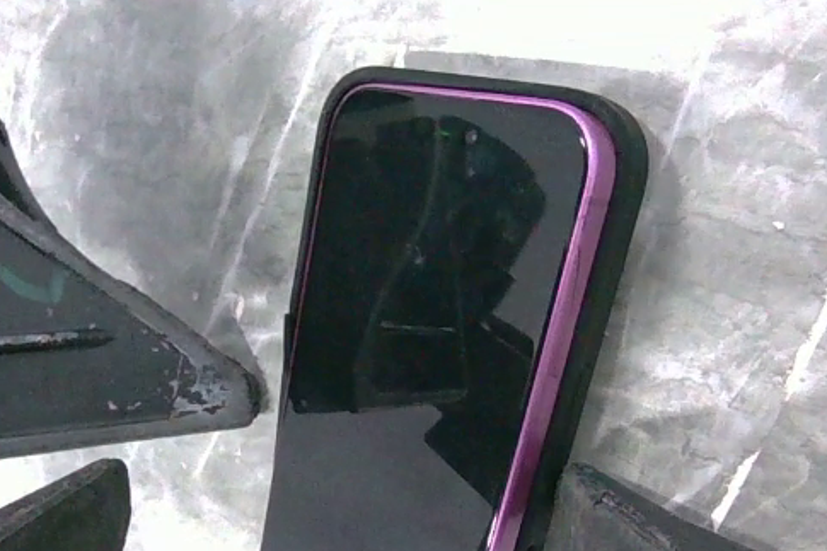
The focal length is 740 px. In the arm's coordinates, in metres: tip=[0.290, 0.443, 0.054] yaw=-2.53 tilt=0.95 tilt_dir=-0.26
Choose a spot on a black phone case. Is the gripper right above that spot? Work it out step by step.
Black phone case: at (630, 181)
Spot straight below the gripper: (395, 458)
Offset right in the image ≈ 0.043 m
Offset up in the image ≈ 0.056 m
Image right, in the arm's axes = (cos(yaw), sin(yaw)) = (cos(-2.53), sin(-2.53)) = (-0.819, -0.574)
Image up, in the arm's axes = (-sin(yaw), cos(yaw)) = (0.574, -0.819)
Move = offset right × image right + offset up × image up = 0.043 × (-0.819, -0.574) + 0.056 × (0.574, -0.819) = (-0.003, -0.071) m
New position = tip + move = (0.290, 0.443) + (-0.003, -0.071) = (0.287, 0.372) m
Length of the move = √((-0.003)² + (-0.071)²) = 0.071 m
Lined up (within 0.02 m)? 0.071 ≥ 0.02, so no
